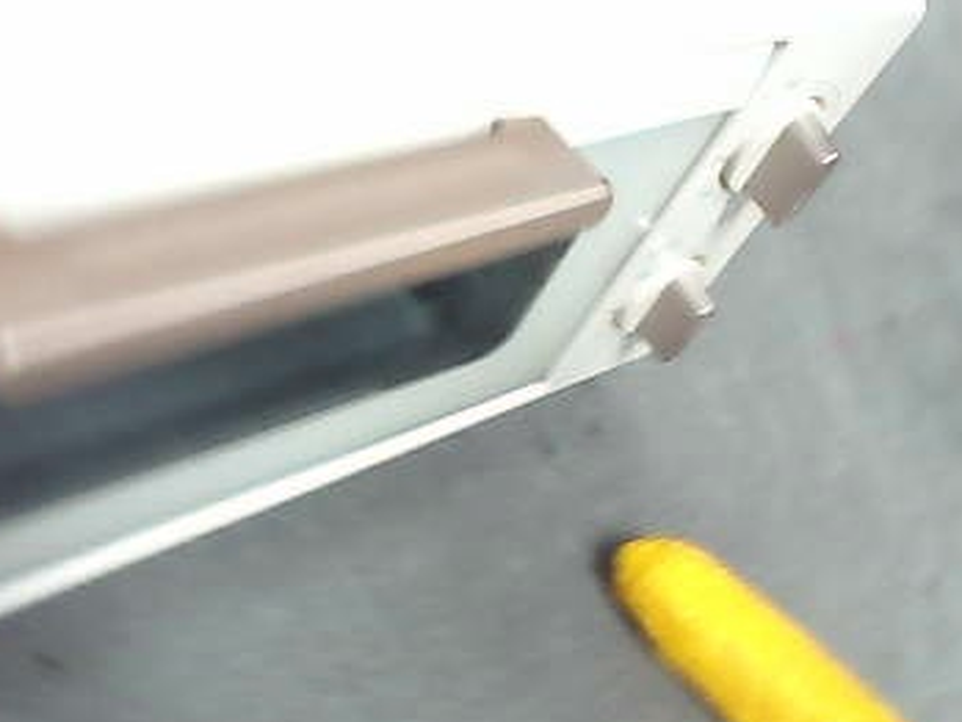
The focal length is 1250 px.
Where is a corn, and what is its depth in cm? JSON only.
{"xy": [761, 681], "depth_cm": 44.2}
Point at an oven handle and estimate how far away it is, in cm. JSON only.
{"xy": [252, 255], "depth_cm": 22.0}
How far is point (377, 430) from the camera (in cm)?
39.8
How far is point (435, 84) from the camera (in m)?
0.249
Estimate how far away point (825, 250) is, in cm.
62.0
